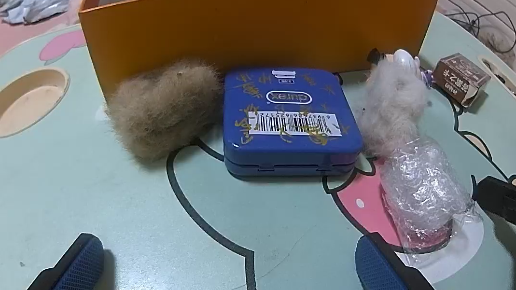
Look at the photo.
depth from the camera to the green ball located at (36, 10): No green ball visible.
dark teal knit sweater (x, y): Not visible.
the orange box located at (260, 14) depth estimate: 14 centimeters.
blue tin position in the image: (289, 120)
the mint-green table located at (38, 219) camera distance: 12 centimeters.
